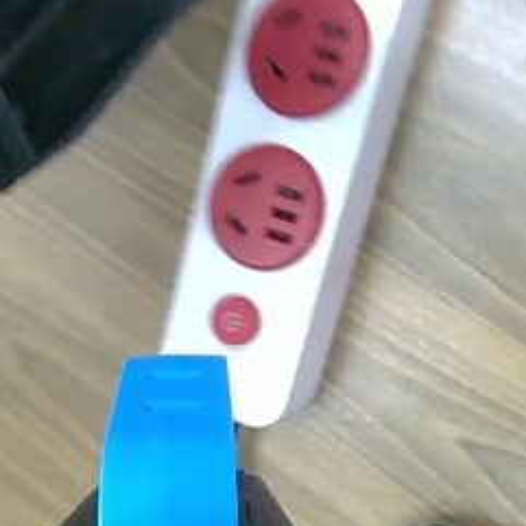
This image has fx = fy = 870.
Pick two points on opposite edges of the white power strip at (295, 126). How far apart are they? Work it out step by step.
Physical span ≈ 5.1 cm
Edge pixels: (219, 109), (387, 148)
Span in pixels = √((387 - 219)² + (148 - 109)²) = 172 px
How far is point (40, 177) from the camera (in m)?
0.320
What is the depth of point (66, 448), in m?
0.339
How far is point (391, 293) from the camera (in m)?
0.271
